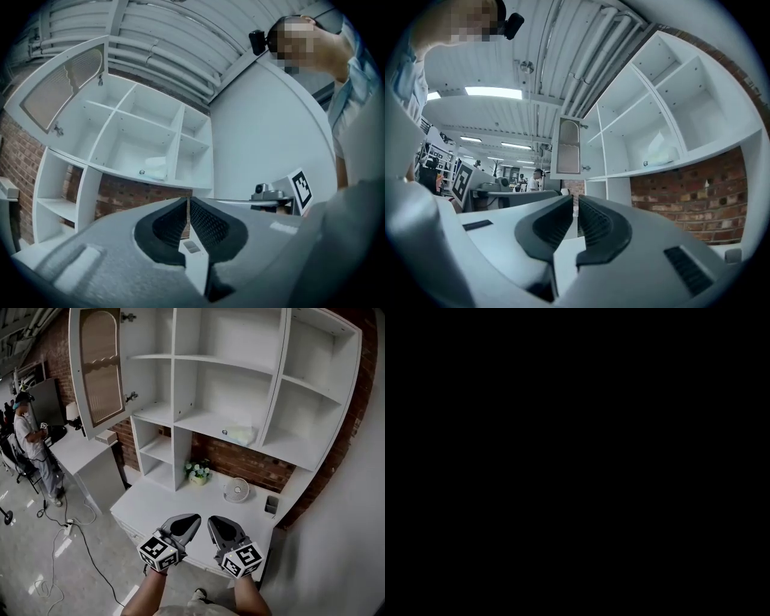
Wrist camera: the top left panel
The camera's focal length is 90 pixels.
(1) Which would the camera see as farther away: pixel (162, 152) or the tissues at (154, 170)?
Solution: pixel (162, 152)
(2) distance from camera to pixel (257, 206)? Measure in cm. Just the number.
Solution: 8.6
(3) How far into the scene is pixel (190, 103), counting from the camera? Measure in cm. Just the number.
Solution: 130.9
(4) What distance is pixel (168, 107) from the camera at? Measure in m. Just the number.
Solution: 0.747
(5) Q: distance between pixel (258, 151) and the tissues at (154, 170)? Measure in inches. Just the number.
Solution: 32.9
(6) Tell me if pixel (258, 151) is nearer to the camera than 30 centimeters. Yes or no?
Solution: No.
